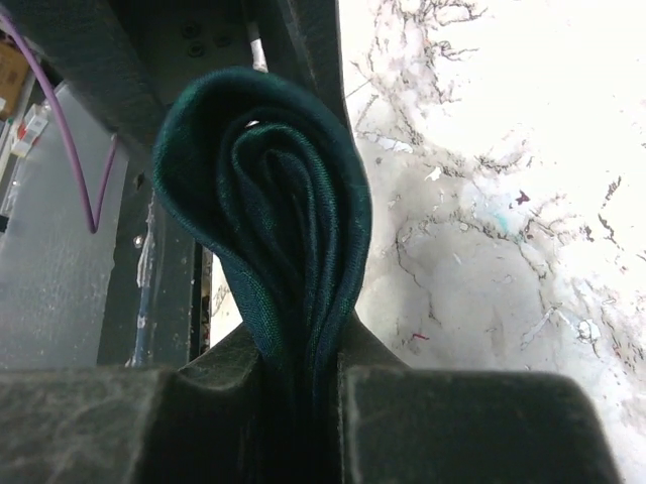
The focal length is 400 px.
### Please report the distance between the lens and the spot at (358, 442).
Looks like 3.0 centimetres.

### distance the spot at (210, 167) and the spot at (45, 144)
Around 80.7 centimetres, point to point.

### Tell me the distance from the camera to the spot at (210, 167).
8.1 centimetres or so.

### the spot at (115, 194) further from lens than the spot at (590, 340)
Yes.

